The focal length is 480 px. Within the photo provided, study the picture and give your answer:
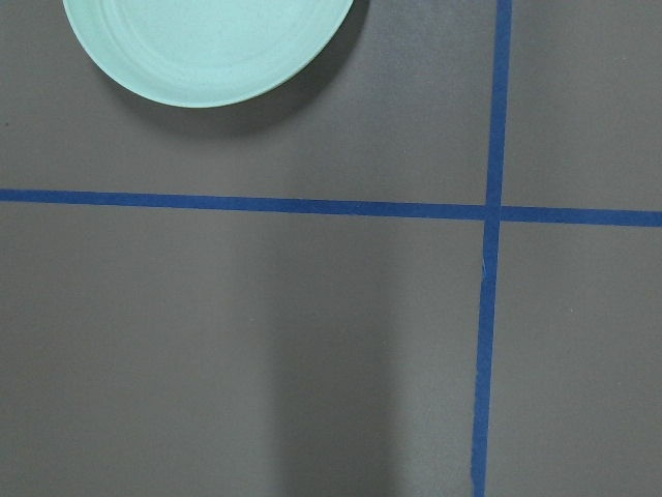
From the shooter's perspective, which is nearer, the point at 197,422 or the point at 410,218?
the point at 410,218

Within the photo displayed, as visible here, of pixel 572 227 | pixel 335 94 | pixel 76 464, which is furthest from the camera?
pixel 76 464

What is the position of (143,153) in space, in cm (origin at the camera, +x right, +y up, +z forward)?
(-14.6, 7.2, 36.9)

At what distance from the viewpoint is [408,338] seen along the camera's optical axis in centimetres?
33.9

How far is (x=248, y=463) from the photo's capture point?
1.180ft

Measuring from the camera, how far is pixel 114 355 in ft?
1.23

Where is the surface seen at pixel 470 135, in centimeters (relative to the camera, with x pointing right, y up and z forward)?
(9.6, 7.7, 33.0)

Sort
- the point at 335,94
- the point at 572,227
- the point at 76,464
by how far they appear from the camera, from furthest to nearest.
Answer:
the point at 76,464 > the point at 335,94 > the point at 572,227

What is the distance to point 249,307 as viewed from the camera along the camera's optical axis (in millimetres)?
358

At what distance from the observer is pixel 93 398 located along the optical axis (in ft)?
1.24

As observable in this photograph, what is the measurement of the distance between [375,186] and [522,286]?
0.12 m

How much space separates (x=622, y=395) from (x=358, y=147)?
0.24 metres

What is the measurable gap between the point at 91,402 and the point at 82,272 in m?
0.10

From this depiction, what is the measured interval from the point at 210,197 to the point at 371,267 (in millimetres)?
133

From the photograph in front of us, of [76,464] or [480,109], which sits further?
[76,464]

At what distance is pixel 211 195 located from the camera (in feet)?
1.19

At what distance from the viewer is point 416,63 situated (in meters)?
0.34

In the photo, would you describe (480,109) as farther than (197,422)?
No

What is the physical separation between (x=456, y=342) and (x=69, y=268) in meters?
0.30

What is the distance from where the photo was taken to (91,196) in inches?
14.83

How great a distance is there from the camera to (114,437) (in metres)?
0.38

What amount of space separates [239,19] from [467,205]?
21.4 centimetres

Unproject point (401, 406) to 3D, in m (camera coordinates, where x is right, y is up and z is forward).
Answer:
(0.050, -0.114, 0.341)
